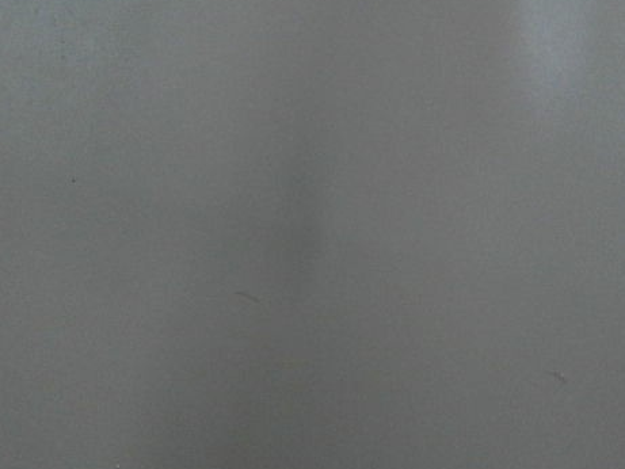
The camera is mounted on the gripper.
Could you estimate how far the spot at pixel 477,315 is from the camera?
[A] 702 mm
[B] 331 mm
B

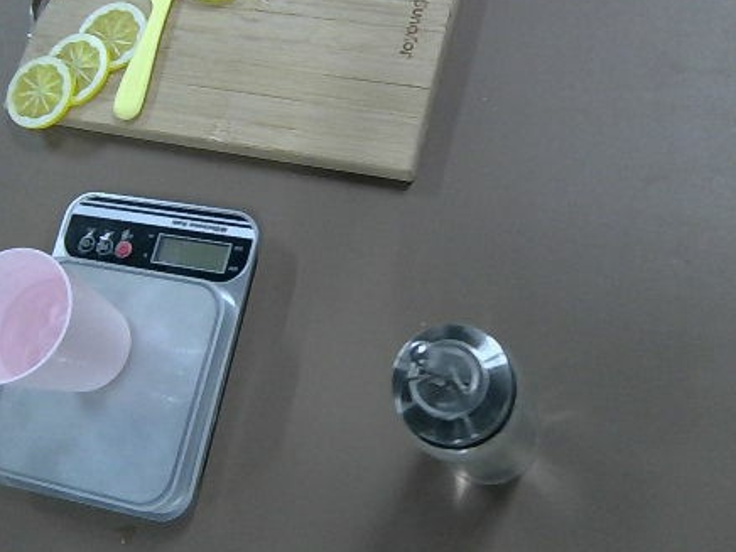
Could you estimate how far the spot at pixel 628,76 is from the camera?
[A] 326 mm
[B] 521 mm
B

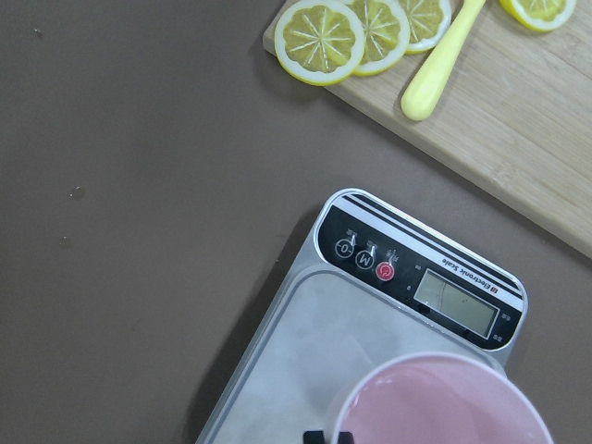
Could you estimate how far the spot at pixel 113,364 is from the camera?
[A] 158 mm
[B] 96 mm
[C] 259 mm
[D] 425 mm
C

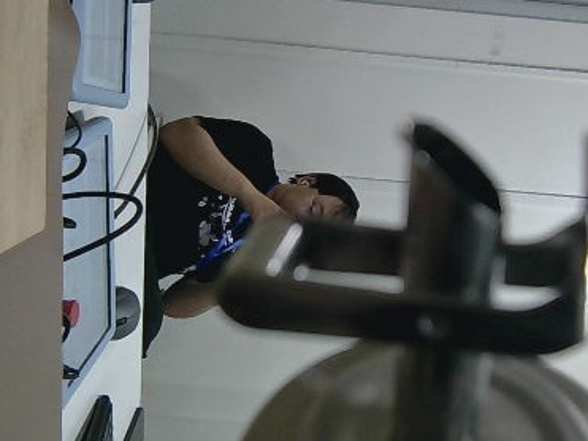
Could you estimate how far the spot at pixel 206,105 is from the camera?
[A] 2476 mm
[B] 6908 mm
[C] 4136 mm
A

